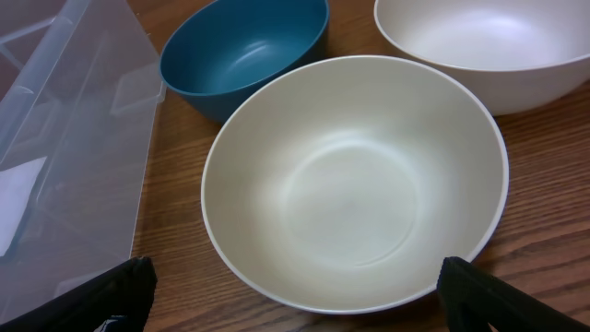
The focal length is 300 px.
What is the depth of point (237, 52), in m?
0.350
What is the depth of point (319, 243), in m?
0.213
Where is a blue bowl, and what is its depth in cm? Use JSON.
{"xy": [246, 40], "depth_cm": 34.9}
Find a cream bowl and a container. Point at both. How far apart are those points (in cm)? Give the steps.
Cream bowl: pixel (355, 187), depth: about 22.9 cm
Container: pixel (83, 90), depth: about 22.3 cm
Gap across the image: about 21.8 cm
Depth gap = 22.9 - 22.3 = 0.6 cm
Straight-line distance = sqrt(gap across the image^2 + depth gap^2) = sqrt(21.8^2 + 0.6^2) = 21.8 cm
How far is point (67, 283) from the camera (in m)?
0.184
